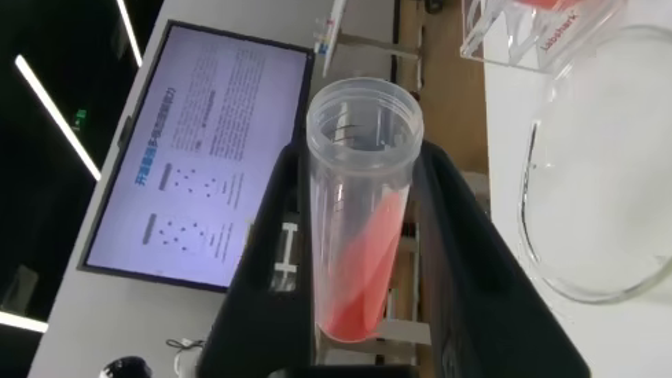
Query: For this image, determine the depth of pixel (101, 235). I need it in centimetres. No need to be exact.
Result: 279 centimetres
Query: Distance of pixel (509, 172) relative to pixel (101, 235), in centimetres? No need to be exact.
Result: 294 centimetres
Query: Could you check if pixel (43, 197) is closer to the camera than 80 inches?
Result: No
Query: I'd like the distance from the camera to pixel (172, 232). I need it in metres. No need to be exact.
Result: 2.83 metres
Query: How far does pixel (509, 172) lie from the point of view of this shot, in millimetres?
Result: 375 millimetres
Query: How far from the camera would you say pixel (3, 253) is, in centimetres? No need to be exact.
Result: 383 centimetres
